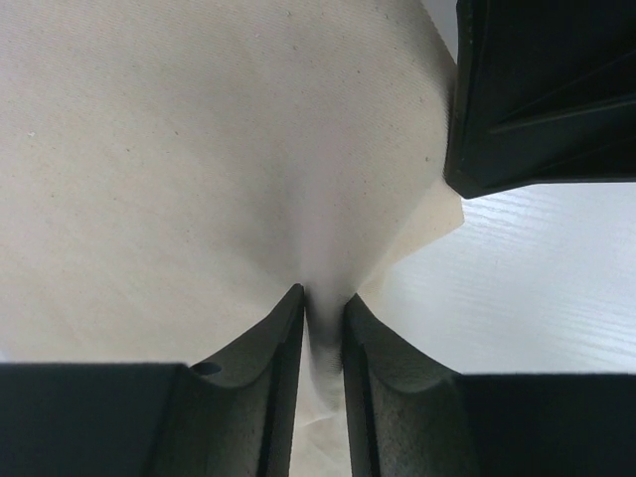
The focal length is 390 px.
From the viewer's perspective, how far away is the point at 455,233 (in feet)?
0.643

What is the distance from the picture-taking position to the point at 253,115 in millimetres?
138

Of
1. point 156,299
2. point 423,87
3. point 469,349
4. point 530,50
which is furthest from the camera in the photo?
point 469,349

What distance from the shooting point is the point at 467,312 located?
217 millimetres

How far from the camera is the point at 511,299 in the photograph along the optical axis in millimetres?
210

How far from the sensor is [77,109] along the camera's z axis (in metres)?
0.141

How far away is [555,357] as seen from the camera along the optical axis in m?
0.224

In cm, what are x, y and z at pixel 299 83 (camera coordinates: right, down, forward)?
(-0.8, -5.3, 12.9)

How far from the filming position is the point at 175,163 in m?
0.150

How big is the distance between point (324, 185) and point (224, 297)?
75 mm

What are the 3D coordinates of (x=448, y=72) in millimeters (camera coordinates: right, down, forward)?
(39, -53, 121)

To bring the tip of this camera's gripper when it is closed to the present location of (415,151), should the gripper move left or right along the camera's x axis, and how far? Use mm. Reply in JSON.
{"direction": "right", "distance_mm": 32}

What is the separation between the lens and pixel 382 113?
127mm

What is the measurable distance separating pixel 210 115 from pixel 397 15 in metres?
0.072

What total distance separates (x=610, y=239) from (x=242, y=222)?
0.575 feet

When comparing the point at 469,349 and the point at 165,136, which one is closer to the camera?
the point at 165,136

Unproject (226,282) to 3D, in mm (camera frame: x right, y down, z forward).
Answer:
(-44, 19, 174)

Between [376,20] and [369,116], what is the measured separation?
0.093 ft

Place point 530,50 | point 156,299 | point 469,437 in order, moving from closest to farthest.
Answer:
1. point 469,437
2. point 530,50
3. point 156,299

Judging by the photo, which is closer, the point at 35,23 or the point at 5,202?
the point at 35,23

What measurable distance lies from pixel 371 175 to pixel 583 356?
0.595 feet

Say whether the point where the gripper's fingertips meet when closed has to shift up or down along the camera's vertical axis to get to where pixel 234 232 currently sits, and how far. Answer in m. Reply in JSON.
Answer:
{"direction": "up", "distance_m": 0.024}

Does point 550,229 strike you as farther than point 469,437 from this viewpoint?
Yes

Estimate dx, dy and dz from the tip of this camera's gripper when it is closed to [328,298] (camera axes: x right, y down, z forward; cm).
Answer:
(0.3, 0.2, 0.0)

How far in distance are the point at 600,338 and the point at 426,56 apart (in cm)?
19.0

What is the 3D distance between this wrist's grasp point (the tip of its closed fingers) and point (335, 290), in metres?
0.005

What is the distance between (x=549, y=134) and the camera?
0.097 meters
